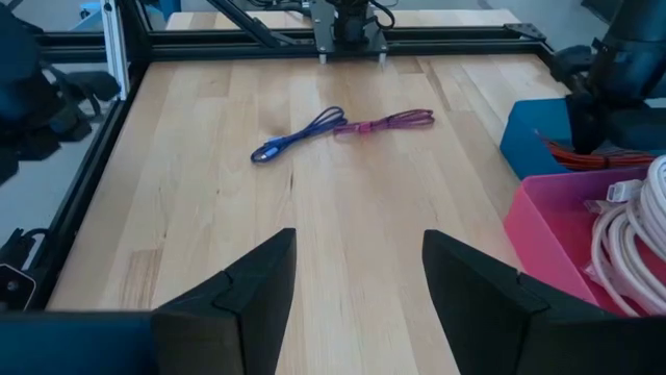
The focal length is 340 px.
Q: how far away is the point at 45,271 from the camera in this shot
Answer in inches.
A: ~12.7 in
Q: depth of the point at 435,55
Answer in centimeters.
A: ~62.5 cm
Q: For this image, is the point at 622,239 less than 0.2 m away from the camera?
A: nope
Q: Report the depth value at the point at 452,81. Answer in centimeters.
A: ~57.2 cm
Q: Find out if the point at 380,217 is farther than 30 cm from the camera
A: yep
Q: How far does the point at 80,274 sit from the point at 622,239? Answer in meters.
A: ~0.530 m
